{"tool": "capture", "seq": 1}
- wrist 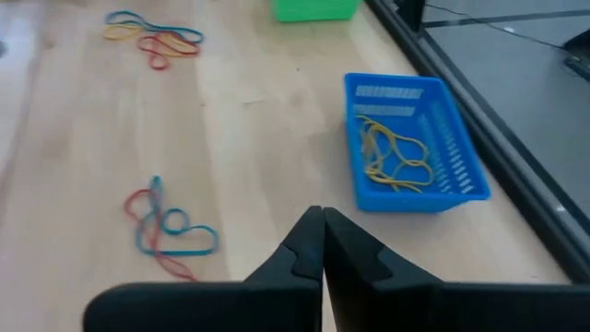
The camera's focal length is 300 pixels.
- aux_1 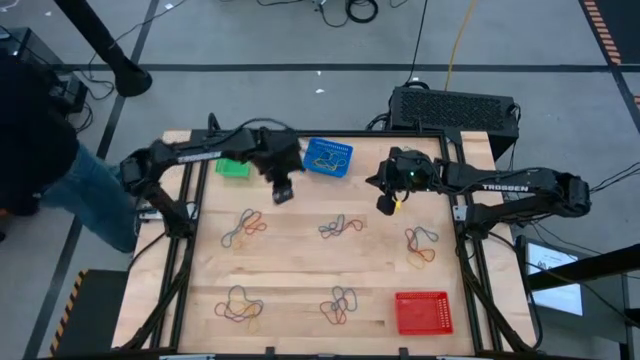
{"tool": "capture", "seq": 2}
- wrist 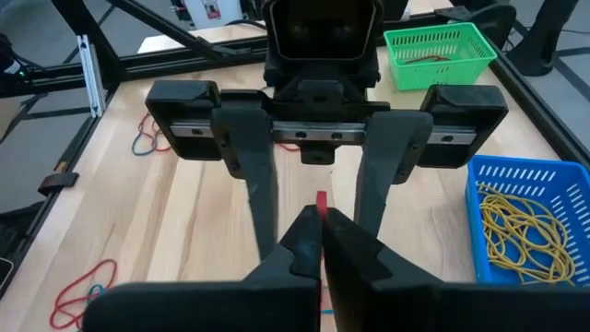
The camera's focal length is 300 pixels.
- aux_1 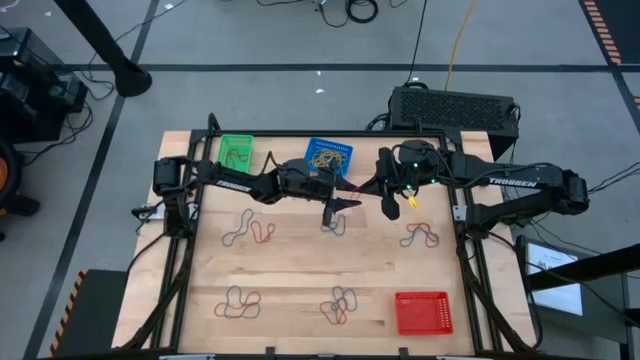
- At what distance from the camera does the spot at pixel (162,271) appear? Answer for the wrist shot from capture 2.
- 14.1 in
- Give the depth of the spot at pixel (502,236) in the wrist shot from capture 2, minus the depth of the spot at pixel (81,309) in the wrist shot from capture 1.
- 3.9 in
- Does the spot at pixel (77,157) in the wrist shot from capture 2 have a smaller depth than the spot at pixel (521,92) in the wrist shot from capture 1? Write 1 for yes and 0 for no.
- 1
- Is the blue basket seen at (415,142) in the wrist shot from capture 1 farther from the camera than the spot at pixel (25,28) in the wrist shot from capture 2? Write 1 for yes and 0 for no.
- 0
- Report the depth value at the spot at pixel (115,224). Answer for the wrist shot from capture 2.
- 16.1 in
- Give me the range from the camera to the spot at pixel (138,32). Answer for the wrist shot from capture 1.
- 16.7 in
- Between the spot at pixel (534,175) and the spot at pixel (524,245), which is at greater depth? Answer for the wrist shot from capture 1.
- the spot at pixel (534,175)
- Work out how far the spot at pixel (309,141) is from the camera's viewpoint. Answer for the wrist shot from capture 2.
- 6.8 in
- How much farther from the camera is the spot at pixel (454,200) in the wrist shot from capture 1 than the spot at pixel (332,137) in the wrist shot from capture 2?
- 3.5 in
